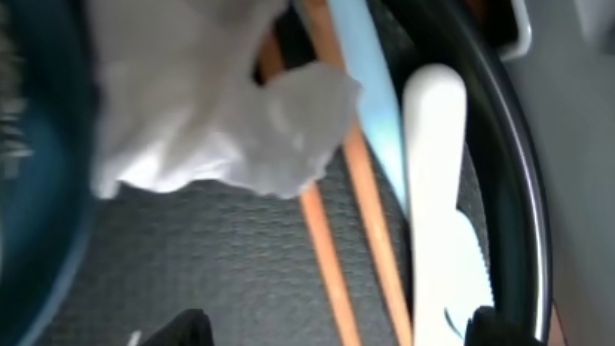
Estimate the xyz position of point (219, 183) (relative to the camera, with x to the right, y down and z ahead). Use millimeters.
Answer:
(-30, 3, 168)

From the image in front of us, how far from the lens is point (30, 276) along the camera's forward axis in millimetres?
128

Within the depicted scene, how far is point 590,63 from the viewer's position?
0.12m

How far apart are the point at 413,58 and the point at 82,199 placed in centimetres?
10.6

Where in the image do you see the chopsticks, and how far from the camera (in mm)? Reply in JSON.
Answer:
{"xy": [324, 247], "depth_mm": 173}

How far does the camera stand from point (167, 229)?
0.17 meters

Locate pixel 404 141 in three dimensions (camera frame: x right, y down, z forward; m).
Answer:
(0.032, -0.010, 0.158)

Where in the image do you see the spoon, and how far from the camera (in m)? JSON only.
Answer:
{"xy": [434, 192], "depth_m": 0.163}

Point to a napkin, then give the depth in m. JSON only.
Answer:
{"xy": [196, 58], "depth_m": 0.127}

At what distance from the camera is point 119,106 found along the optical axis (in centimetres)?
12.1

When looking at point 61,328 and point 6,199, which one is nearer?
point 6,199

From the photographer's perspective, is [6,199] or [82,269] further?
[82,269]

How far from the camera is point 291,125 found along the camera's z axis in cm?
12.6

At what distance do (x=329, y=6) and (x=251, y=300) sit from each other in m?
0.11

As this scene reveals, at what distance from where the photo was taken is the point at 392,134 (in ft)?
0.51

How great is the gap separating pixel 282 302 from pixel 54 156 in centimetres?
9.3

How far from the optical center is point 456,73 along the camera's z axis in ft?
0.50

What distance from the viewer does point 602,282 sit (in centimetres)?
15.4

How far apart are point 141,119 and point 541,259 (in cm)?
14.1
